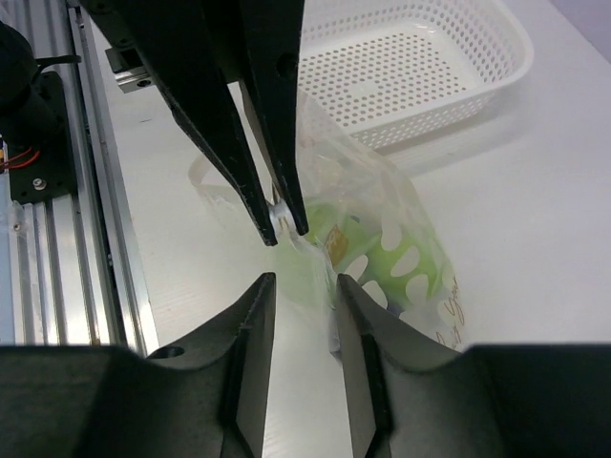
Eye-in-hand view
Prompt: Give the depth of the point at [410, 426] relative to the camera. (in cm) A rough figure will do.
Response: Somewhere near 6 cm.

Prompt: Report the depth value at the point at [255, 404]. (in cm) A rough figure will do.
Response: 10 cm, roughly.

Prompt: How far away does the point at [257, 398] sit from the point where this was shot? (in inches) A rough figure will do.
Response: Roughly 4 in from the viewpoint.

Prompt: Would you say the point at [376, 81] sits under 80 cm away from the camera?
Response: yes

